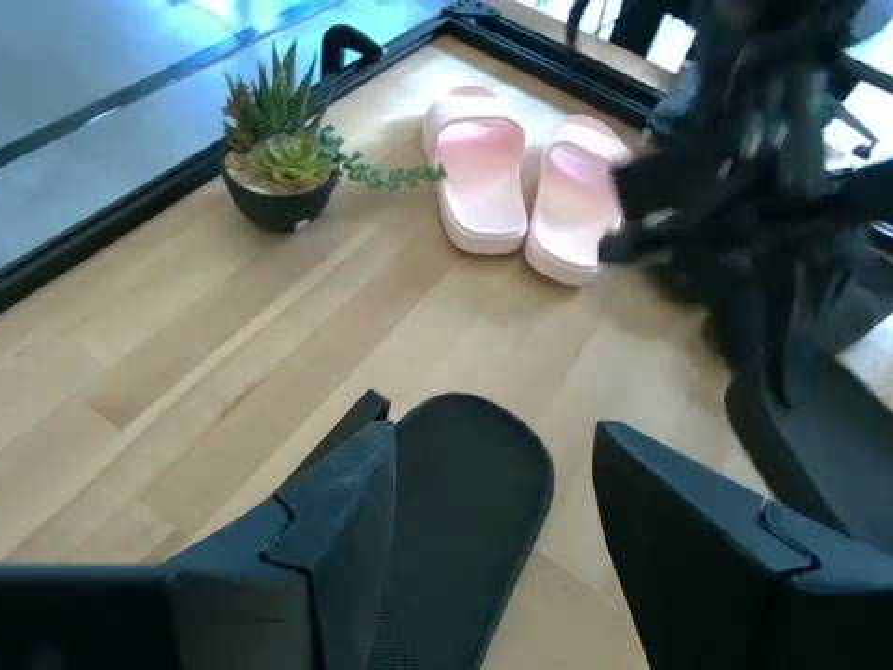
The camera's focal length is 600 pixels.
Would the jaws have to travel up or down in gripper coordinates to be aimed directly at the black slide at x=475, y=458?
down
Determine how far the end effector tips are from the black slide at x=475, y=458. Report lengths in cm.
16.2
